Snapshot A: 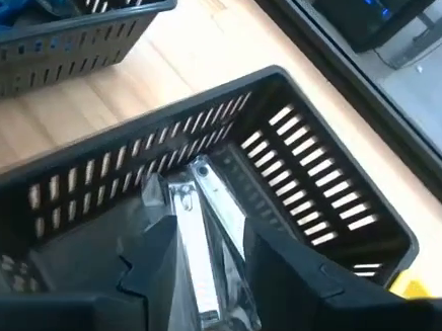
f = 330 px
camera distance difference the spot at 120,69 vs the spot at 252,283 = 0.097 metres.
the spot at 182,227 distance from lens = 0.155 metres.
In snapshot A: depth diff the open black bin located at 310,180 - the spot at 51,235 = 0.054 metres.
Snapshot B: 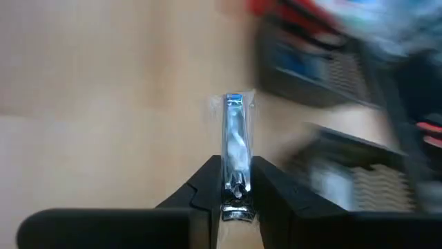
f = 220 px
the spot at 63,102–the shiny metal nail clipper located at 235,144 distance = 0.125 metres.
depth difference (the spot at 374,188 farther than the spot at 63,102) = 0.120 metres.
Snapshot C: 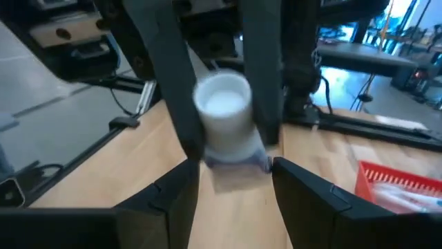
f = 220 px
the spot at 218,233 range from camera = 0.282 metres.
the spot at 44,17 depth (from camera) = 0.106 metres.
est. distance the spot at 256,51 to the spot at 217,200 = 0.295 metres.
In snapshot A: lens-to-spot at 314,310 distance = 0.064 metres.
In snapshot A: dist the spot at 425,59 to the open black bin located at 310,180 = 2.974 metres.
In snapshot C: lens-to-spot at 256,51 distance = 0.064 metres.
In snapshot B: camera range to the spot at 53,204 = 0.131 metres.
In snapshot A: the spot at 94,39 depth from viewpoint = 0.146 metres.
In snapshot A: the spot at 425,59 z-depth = 2.646 metres.
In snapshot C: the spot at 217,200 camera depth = 0.329 metres.
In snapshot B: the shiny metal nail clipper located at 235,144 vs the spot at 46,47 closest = The shiny metal nail clipper located at 235,144.
